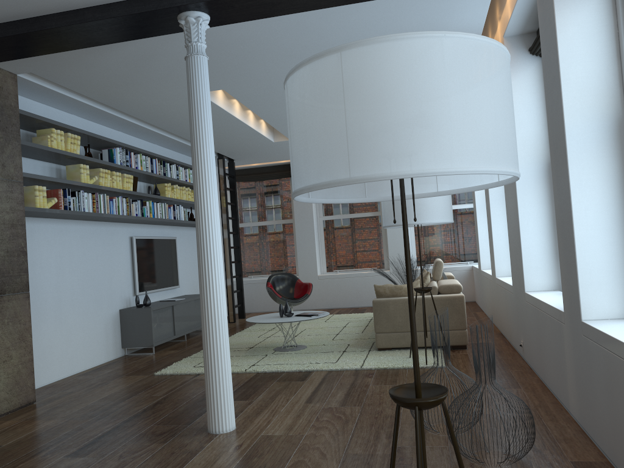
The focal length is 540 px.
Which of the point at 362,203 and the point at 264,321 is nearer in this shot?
the point at 264,321

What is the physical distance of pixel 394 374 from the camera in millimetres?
4952

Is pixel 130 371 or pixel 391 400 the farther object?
pixel 130 371

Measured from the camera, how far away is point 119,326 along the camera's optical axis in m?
6.98

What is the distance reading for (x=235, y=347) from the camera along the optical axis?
691cm

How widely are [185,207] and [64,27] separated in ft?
17.5

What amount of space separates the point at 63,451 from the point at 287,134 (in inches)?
227

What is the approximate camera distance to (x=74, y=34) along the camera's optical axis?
395cm

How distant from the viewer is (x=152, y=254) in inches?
310

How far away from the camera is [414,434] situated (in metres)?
3.36

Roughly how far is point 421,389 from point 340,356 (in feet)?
13.8

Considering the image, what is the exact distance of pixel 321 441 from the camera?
3.37 m

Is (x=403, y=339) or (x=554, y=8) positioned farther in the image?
(x=403, y=339)

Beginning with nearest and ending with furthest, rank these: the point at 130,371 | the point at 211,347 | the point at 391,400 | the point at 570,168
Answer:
the point at 570,168 → the point at 211,347 → the point at 391,400 → the point at 130,371

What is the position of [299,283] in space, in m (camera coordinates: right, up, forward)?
(-0.22, -0.87, 9.47)

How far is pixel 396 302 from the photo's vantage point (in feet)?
19.6

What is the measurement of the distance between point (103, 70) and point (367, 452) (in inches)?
159

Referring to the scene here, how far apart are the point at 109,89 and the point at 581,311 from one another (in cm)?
481

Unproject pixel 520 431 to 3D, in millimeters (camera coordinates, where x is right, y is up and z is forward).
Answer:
(1268, -1201, 3292)

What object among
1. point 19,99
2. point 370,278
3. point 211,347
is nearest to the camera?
point 211,347

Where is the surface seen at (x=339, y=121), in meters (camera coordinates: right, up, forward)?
(0.07, 0.30, 1.43)

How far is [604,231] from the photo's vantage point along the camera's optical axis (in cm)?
308

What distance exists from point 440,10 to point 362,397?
3113 mm
